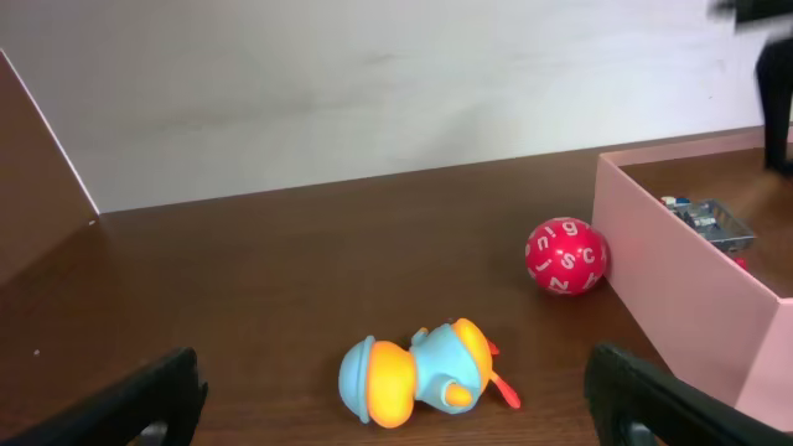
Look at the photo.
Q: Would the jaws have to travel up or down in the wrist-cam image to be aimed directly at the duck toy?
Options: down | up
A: down
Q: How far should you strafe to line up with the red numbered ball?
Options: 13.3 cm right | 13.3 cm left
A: 13.3 cm right
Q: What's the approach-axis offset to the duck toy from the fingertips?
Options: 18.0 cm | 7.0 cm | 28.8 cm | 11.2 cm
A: 11.2 cm
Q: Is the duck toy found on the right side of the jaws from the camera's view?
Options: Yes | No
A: Yes
